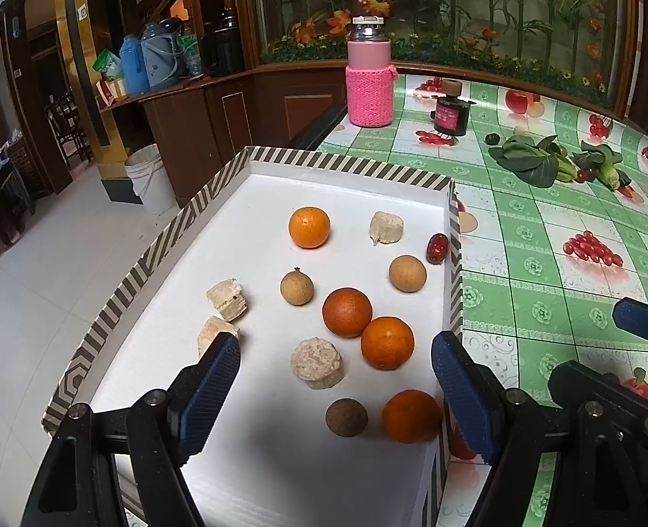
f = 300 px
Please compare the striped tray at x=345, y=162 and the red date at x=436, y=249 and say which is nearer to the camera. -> red date
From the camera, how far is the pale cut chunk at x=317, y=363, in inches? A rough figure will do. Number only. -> 6
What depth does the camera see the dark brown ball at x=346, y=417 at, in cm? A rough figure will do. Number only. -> 14
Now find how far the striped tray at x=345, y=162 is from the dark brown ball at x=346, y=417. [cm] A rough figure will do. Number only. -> 23
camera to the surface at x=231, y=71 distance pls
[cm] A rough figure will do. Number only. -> 112
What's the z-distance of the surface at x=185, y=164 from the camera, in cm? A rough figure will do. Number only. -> 144
